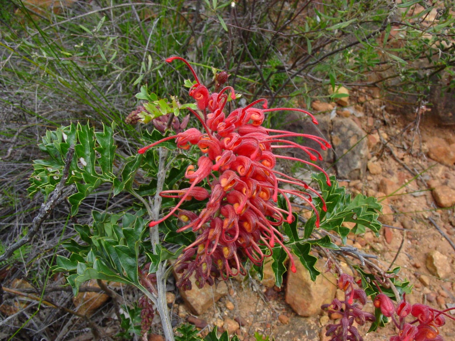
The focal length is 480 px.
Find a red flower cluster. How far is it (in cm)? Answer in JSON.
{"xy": [234, 186], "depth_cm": 29.2}
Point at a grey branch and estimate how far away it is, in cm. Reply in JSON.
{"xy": [357, 254], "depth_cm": 32.3}
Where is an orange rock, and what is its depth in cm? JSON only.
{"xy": [89, 299], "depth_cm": 40.9}
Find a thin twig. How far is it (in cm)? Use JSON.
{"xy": [386, 278], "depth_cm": 31.4}
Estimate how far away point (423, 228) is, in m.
0.51
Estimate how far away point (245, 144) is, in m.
0.29
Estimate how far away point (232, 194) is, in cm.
29.7
